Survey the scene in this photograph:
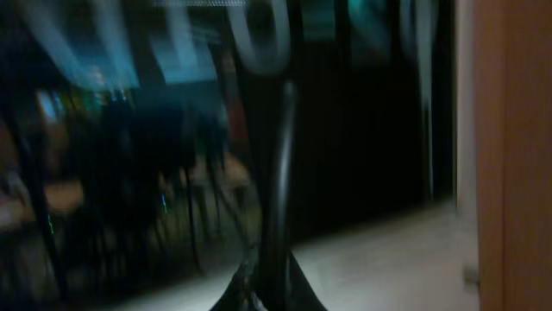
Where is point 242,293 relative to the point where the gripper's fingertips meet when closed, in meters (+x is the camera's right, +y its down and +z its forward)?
(-0.007, -0.004, -0.033)

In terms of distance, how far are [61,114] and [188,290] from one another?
210 millimetres

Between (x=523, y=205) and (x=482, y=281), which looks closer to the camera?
(x=523, y=205)

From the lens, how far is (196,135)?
29.1 cm

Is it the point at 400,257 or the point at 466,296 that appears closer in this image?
the point at 400,257

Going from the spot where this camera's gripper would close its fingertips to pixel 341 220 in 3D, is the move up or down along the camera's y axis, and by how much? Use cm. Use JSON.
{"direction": "down", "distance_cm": 4.4}

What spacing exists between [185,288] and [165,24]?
0.877 feet

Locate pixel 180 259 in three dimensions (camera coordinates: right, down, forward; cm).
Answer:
(-9.7, 11.0, 29.2)

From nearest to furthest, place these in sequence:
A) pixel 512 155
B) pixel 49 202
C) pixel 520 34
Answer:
1. pixel 49 202
2. pixel 520 34
3. pixel 512 155

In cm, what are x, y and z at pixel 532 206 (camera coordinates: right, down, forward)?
(30.5, 6.2, 32.7)

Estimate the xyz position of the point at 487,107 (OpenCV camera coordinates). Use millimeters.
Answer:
(251, -55, 324)

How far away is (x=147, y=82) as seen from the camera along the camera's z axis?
0.899 feet

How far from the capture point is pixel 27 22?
9.55 inches

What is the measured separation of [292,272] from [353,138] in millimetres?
290

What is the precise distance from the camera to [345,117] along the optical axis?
1.106 ft

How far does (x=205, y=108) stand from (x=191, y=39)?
70 mm

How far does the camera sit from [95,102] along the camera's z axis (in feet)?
0.86

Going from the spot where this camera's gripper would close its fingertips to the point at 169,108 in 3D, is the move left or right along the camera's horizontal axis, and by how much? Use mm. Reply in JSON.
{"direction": "left", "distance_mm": 105}

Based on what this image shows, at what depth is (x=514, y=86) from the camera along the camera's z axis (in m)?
0.31

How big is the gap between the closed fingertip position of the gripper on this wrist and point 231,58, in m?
0.25

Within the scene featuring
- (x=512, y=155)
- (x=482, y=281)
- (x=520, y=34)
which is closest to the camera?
(x=520, y=34)

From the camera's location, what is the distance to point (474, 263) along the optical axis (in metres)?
0.39

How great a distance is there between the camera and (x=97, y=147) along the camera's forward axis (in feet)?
0.88

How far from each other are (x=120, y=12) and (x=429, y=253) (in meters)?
0.44

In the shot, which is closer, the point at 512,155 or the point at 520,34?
the point at 520,34

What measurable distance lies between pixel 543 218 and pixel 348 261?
0.24 metres

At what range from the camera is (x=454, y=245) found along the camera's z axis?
1.206ft
